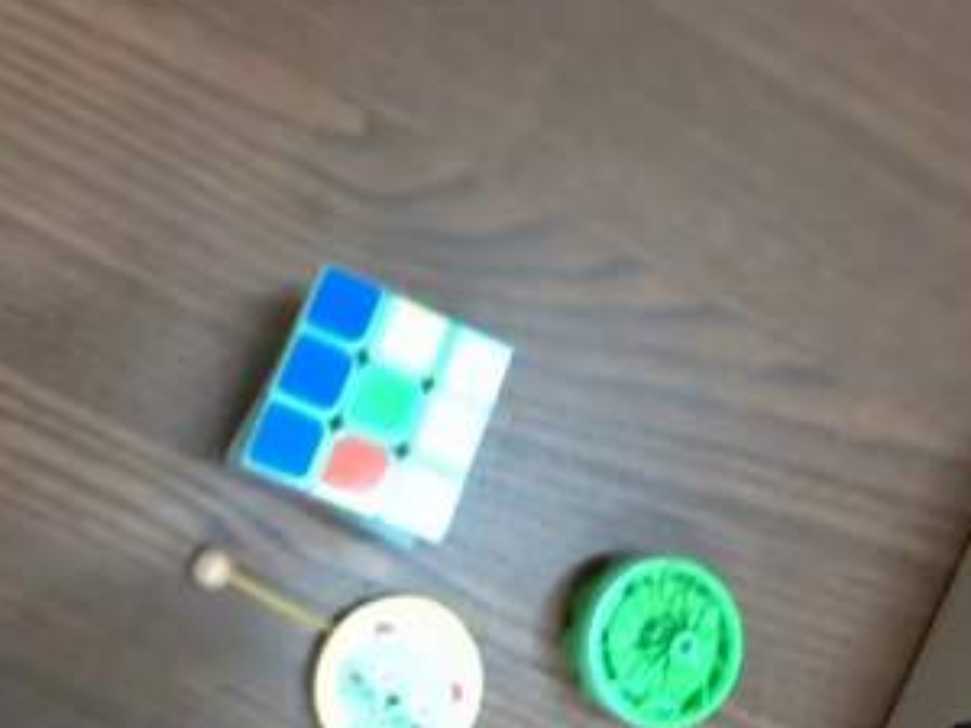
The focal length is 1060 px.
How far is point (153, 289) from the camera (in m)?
0.314
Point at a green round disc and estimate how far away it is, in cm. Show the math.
Pixel: (655, 639)
Edge pixels: (568, 643), (742, 643)
Apparent size = 742 - 568 = 174 px
Real size ~ 5.5 cm
Depth = focal length * real size / apparent size = 1060 * 5.5 / 174 = 33.5 cm
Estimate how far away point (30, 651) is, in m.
0.294
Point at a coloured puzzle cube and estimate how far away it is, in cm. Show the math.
Pixel: (377, 402)
Edge pixels: (278, 360), (474, 453)
Apparent size = sqrt((474 - 278)**2 + (453 - 360)**2) = 217 px
Real size ~ 5.6 cm
Depth = focal length * real size / apparent size = 1060 * 5.6 / 217 = 27.4 cm
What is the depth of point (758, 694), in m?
0.349
